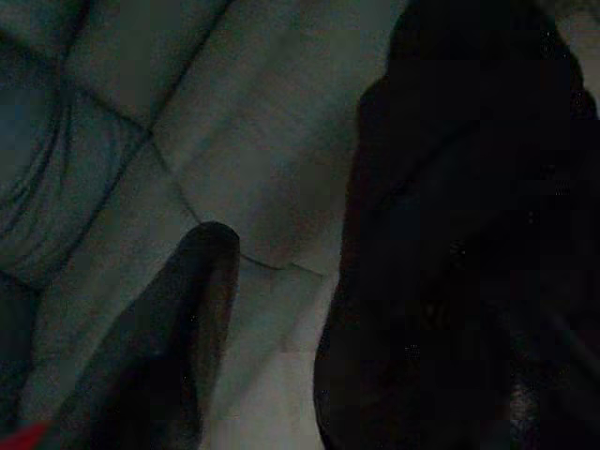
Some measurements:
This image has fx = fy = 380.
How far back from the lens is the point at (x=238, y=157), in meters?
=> 0.569 meters.
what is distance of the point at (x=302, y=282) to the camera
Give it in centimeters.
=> 73.3 centimeters.
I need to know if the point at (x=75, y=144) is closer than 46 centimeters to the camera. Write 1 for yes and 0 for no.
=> 0
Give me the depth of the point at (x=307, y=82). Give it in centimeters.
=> 53.8 centimeters.
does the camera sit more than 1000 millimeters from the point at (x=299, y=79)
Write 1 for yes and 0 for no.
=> 0
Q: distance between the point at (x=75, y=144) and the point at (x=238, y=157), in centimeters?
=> 49.6 centimeters.
